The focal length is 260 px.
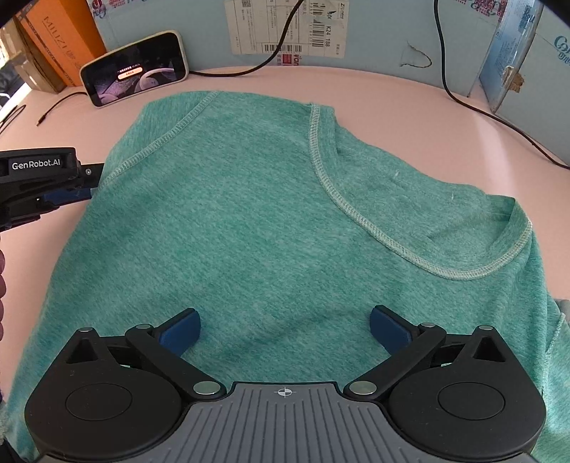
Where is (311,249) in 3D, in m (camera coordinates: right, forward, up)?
(0.016, 0.162, -0.003)

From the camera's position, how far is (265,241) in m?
0.17

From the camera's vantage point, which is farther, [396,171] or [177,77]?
[177,77]

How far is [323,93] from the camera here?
236mm

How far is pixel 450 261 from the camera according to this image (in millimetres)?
152

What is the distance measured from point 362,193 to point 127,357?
0.17m

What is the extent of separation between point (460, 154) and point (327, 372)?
22.3 cm

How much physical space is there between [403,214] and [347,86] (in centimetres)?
16.5

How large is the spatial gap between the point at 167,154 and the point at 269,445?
0.718 feet

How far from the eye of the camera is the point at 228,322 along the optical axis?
14.6 centimetres

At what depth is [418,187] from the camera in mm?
181

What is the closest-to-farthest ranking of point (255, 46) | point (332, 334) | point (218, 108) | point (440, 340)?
point (440, 340) < point (332, 334) < point (218, 108) < point (255, 46)

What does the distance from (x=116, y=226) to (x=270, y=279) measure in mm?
128

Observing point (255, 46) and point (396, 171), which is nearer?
point (396, 171)

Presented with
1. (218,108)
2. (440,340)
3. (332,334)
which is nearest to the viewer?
(440,340)

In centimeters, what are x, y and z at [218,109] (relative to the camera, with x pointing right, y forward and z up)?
(-6.1, 21.3, 12.3)

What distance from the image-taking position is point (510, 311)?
130mm

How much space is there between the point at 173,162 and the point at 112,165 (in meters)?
0.07

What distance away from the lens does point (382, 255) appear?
15.9 cm

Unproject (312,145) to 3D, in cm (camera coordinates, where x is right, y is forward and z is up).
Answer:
(2.1, 19.8, 7.9)

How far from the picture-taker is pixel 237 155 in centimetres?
19.6

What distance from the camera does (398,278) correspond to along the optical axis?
15.0 centimetres

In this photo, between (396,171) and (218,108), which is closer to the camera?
(396,171)
